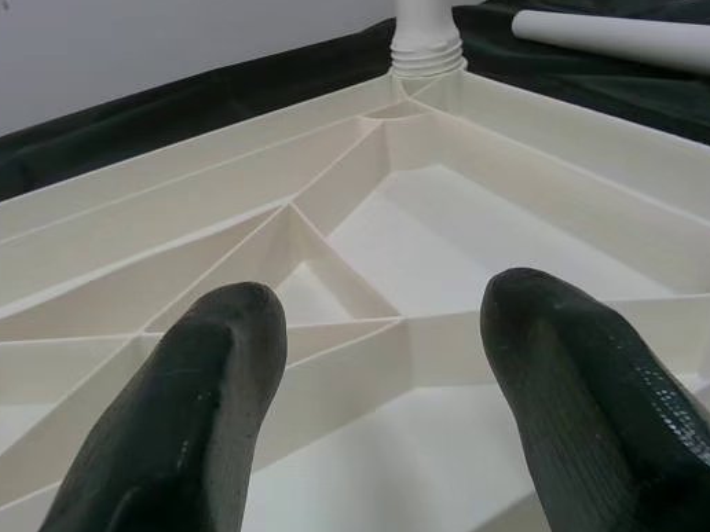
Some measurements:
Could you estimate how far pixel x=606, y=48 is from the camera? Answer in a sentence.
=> That's 43.7 centimeters.
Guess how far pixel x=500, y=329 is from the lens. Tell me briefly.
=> Maybe 9.8 centimeters.
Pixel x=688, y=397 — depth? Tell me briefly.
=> About 6.5 centimeters.
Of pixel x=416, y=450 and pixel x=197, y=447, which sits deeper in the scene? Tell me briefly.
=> Pixel x=416, y=450, I'd say.
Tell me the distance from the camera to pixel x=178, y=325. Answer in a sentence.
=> Pixel x=178, y=325 sits about 7.8 centimeters away.
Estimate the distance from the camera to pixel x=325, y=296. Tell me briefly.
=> 24.0 centimeters.
